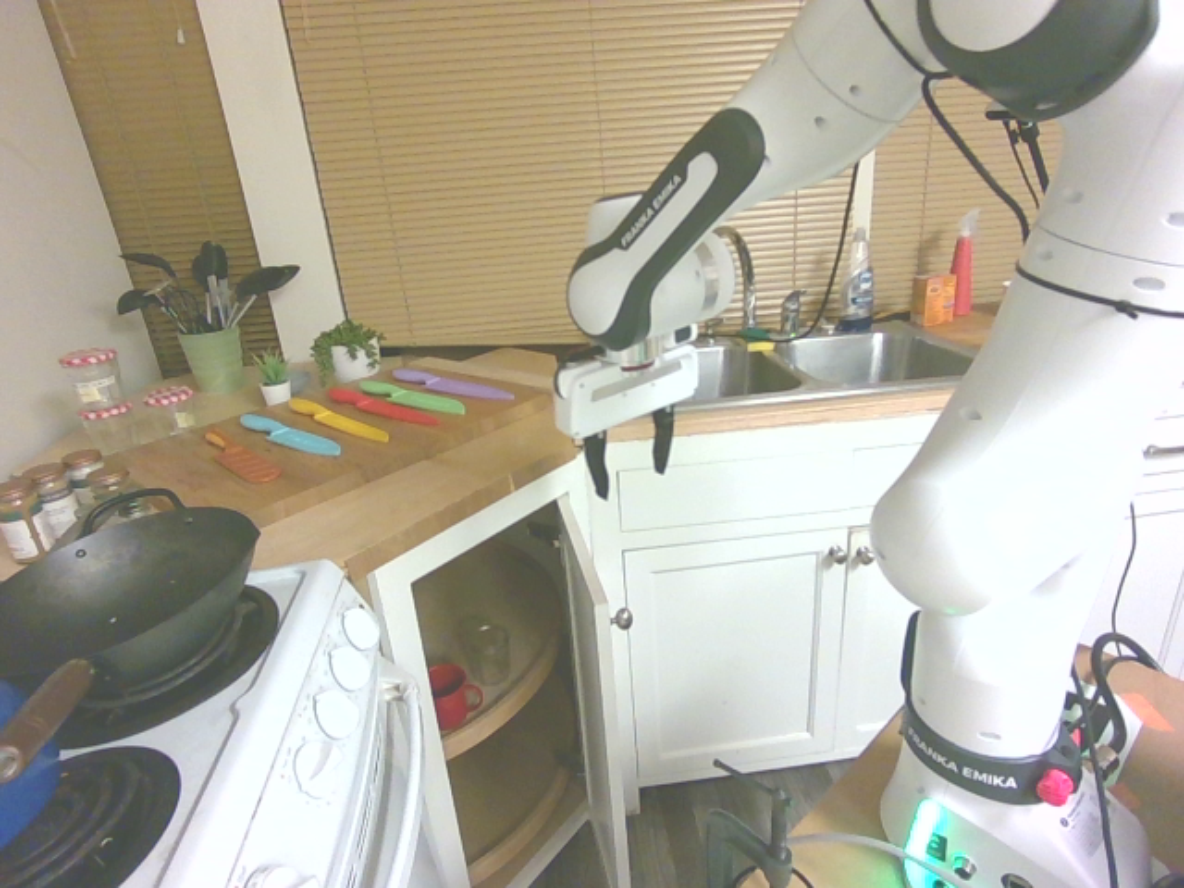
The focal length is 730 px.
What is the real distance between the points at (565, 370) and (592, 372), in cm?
3.1
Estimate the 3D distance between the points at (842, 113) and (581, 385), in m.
0.386
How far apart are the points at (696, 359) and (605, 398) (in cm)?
13.8
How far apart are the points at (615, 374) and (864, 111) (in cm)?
39.2
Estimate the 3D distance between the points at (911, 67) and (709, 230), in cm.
17.8
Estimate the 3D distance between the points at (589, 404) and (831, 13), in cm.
44.6
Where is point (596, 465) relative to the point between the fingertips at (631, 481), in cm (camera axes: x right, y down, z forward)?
-4.5, -2.3, -4.8
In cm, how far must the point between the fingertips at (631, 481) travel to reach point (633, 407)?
11.2
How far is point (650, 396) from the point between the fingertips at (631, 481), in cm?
12.0
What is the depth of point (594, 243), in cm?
77.8
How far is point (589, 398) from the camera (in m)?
0.827
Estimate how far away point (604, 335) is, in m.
0.684
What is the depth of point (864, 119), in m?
0.523
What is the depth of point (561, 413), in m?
0.827
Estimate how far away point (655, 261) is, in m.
0.621
